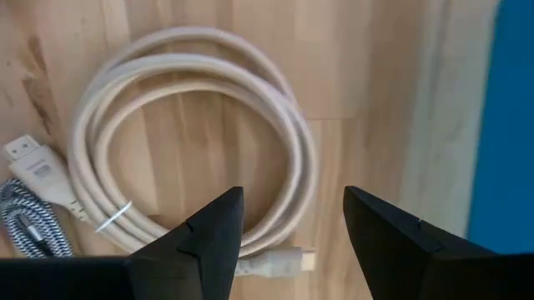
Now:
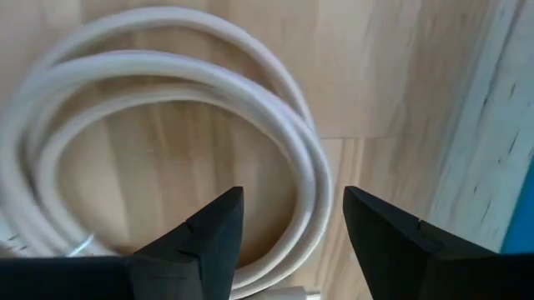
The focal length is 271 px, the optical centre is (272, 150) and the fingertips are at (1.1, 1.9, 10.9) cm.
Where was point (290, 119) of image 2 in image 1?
[282, 103]
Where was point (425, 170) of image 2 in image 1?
[392, 145]
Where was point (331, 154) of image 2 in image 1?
[314, 133]
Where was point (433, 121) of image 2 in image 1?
[393, 104]
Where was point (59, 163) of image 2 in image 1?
[110, 144]
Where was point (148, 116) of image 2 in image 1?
[174, 103]
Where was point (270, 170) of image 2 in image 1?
[267, 147]
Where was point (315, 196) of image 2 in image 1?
[302, 167]
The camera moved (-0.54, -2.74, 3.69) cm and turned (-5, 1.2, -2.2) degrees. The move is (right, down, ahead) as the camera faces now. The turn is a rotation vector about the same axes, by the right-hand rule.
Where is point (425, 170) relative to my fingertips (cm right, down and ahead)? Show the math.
Same point in image 1: (392, 145)
Lens distortion: small
Without the rotation = (392, 145) rotated by (5, -1.2, 2.2) degrees = (386, 126)
Shift in y = 126 - 170 = -44 px
Pixels from centre = 126 - 150 = -24 px
Depth = (focal length × move down - pixels from centre × move ahead) / shift = (271 × (-2.74) - (-24) × 3.69) / (-44) = (-742.54 - (-88.56)) / (-44) = -653.98 / (-44) = 14.9 cm
Right of the camera = (x - centre x) × depth / focal length = (425 - 272) × 14.9 / 271 = 8.4 cm
Down from the camera = (y - centre y) × depth / focal length = (170 - 150) × 14.9 / 271 = 1.1 cm
From the fingertips = (right, down, depth) - fingertips = (8.4, 1.1, 14.9) - (1.1, 1.9, 10.9) = (7.3, -0.8, 4.0) cm
Between the fingers? no
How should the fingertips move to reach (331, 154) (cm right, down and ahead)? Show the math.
Same point in image 1: (314, 133)
Lens distortion: small
Without the rotation = (314, 133) rotated by (5, -1.2, 2.2) degrees = (310, 111)
Shift in y = 111 - 154 = -43 px
Pixels from centre = 111 - 150 = -39 px
Depth = (focal length × move down - pixels from centre × move ahead) / shift = (271 × (-2.74) - (-39) × 3.69) / (-43) = (-742.54 - (-143.91)) / (-43) = -598.63 / (-43) = 13.9 cm
Right of the camera = (x - centre x) × depth / focal length = (331 - 272) × 13.9 / 271 = 3.0 cm
Down from the camera = (y - centre y) × depth / focal length = (154 - 150) × 13.9 / 271 = 0.2 cm
From the fingertips = (right, down, depth) - fingertips = (3.0, 0.2, 13.9) - (1.1, 1.9, 10.9) = (1.9, -1.7, 3.0) cm
Between the fingers? no
